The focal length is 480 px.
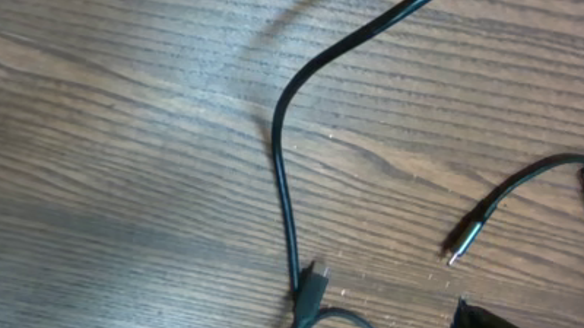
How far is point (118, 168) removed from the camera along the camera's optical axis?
0.714 ft

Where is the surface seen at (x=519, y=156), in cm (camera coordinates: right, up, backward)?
(12.8, 0.4, -28.9)

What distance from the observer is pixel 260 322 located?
0.26m

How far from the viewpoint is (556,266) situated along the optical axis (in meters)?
0.31

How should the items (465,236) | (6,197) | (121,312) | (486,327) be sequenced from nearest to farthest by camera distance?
(486,327) → (6,197) → (121,312) → (465,236)

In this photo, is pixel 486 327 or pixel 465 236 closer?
pixel 486 327

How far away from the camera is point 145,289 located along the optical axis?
0.23 meters

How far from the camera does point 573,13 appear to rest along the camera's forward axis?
283 millimetres

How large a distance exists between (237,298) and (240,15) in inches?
5.66

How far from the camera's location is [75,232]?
8.51 inches

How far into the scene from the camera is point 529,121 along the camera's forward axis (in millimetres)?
287

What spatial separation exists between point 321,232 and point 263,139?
0.199 ft

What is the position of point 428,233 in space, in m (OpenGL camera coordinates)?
(0.075, -0.039, -0.279)

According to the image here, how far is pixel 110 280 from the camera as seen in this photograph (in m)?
0.23

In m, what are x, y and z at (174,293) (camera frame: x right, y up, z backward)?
(-0.060, -0.066, -0.237)

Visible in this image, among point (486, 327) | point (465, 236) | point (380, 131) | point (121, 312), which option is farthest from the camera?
point (465, 236)

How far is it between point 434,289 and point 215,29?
0.627 feet

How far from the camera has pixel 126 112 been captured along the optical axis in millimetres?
214

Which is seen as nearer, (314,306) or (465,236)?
(314,306)

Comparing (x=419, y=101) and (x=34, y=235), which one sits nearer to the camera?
(x=34, y=235)

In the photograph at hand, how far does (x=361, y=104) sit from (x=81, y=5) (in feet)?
0.47

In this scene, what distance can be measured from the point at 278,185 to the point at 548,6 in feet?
0.59

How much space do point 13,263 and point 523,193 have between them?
279 millimetres
